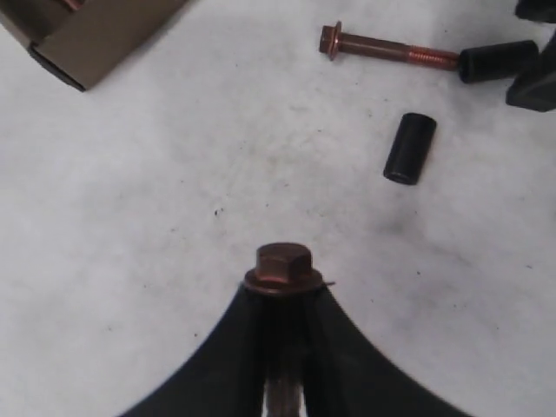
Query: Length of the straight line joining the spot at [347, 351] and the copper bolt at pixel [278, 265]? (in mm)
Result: 30
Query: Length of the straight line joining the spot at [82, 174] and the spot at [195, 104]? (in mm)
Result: 74
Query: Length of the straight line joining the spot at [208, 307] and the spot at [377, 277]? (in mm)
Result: 90
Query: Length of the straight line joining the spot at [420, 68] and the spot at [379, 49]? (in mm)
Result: 27
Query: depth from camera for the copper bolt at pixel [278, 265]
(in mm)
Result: 104
